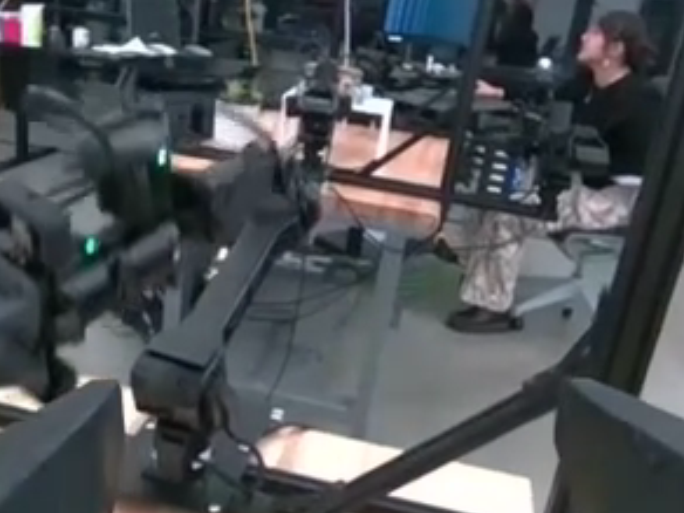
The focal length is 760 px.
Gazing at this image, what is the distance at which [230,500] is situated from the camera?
74.2 centimetres

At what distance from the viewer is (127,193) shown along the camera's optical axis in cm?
51.6

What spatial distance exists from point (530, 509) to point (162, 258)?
1.775 ft

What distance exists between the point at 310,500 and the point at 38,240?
43.6 centimetres

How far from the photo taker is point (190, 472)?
71.8 cm

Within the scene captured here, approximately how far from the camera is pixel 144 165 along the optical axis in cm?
52.6

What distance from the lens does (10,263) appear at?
0.468 meters

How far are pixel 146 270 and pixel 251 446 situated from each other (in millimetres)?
304

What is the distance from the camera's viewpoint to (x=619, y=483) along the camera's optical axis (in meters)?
0.093

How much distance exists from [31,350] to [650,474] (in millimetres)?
458

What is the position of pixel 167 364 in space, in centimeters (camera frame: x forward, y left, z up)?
(63.3, 14.9, -9.2)

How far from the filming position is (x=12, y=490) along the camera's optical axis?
0.226 ft

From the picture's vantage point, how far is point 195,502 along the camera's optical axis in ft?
2.401

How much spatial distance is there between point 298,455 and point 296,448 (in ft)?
0.039

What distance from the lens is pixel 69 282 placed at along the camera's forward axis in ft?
1.557

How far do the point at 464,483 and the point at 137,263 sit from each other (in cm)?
52.1

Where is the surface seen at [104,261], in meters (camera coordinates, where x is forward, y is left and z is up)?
(0.501, 0.161, -0.003)

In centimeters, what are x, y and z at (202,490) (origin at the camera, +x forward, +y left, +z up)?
(73.2, 13.9, -23.2)
